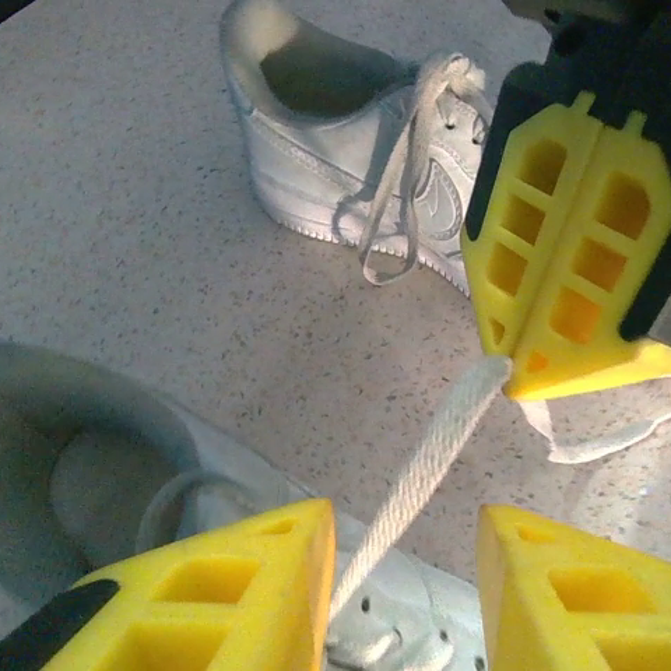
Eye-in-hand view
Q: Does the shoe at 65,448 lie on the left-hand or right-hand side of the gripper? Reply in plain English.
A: The side of the gripper that the shoe at 65,448 is on is the left.
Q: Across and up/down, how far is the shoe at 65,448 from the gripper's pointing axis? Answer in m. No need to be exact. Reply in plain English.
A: The in-plane displacement from the gripper axis to the shoe at 65,448 amounts to 0.13m to the left and 0.06m down.
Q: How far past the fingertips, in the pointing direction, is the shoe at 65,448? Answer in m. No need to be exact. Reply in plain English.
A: The fingertips would come level with the shoe at 65,448 after a forward move of 0.10m.
